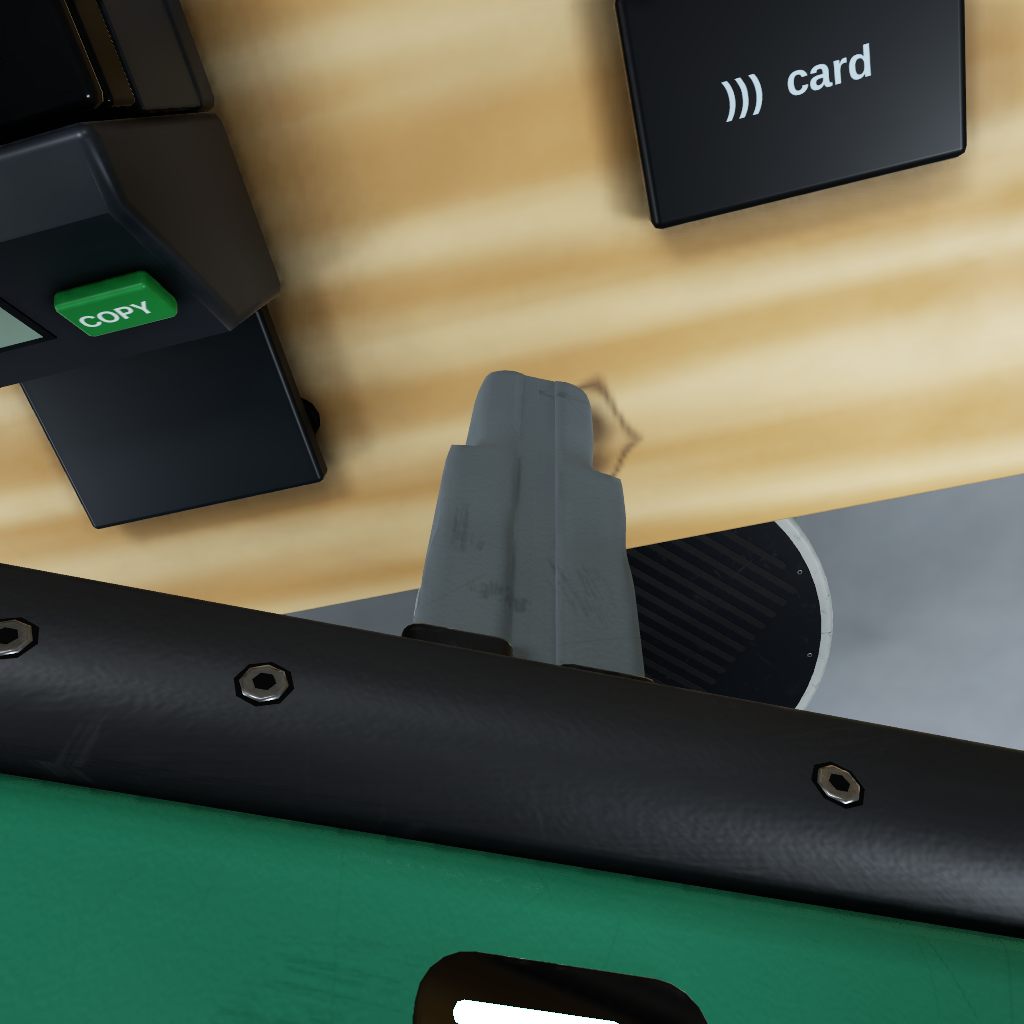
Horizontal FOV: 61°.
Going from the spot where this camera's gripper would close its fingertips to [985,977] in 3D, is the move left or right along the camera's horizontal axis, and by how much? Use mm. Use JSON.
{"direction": "right", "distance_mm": 32}

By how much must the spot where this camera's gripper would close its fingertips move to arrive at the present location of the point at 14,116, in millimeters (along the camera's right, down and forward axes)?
(-150, -100, 91)

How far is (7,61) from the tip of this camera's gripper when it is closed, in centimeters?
20.4

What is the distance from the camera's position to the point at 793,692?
120.8cm

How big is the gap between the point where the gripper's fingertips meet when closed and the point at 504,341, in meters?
0.228

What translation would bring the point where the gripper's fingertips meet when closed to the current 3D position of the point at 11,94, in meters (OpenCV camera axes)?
(-0.149, -0.105, 0.088)

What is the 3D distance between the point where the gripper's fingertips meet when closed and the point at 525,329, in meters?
0.227

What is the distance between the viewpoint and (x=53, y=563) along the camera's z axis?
449 mm

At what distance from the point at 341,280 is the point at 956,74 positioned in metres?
0.250

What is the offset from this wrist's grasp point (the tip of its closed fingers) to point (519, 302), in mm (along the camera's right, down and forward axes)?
(0, -74, 212)

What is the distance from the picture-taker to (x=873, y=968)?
62 mm

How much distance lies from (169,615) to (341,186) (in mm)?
321

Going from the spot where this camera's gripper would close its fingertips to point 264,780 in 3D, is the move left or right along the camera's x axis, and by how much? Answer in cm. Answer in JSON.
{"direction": "left", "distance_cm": 2.1}

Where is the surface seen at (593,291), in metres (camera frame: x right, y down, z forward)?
(0.035, -0.095, 0.373)

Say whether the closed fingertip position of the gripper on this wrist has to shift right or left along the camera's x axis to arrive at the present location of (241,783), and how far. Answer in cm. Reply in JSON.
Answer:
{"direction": "left", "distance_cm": 2.3}

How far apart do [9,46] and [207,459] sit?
0.187 metres

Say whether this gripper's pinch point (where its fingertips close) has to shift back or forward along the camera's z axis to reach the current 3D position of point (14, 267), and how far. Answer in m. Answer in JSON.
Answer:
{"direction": "forward", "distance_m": 0.109}

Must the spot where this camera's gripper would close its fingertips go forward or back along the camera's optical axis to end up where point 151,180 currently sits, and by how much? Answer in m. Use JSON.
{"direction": "forward", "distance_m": 0.111}

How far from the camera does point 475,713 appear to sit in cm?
7.4

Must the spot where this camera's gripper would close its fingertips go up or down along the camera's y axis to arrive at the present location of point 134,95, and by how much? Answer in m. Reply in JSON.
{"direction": "up", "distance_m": 0.117}
